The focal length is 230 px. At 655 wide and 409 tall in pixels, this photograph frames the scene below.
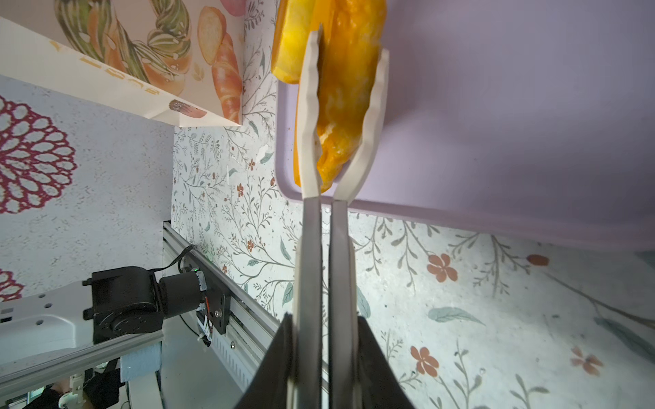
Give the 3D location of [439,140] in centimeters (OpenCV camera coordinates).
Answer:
(7.3, -3.5, 14.8)

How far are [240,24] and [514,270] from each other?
39.4 centimetres

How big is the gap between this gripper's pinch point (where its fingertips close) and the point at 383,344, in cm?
11.1

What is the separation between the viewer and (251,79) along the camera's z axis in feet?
1.02

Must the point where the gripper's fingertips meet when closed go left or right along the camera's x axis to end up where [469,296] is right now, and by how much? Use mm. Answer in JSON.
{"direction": "right", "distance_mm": 89}

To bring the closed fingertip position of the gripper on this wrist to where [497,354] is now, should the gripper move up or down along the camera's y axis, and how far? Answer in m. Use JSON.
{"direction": "down", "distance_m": 0.032}

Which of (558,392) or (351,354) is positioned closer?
(351,354)

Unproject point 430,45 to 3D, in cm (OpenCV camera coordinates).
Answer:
(6.9, -9.4, 15.1)

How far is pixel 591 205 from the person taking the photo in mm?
104

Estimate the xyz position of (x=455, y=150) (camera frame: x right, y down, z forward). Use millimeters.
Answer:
(80, -28, 141)

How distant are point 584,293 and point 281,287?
0.796 ft

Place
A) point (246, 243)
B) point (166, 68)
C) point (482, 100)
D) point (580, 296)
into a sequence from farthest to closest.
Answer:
1. point (246, 243)
2. point (166, 68)
3. point (482, 100)
4. point (580, 296)

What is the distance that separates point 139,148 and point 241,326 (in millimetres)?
510

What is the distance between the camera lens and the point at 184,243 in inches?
20.14

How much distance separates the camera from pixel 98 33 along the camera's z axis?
19.9 centimetres

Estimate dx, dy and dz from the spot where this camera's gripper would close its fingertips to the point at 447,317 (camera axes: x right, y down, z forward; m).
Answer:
(0.080, 0.021, 0.053)

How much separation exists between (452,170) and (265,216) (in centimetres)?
21.7

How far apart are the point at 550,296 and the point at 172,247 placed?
686mm

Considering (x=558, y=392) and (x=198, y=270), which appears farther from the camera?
(x=198, y=270)

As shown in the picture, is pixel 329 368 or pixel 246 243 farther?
pixel 246 243

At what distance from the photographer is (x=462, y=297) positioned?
0.465 ft

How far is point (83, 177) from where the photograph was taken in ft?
1.67

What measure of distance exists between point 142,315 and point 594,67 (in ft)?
1.56

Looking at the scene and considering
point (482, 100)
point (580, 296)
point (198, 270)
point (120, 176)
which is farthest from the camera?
point (120, 176)

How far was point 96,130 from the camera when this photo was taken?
513mm

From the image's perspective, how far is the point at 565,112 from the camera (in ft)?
0.36

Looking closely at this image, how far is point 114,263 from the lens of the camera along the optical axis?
569 millimetres
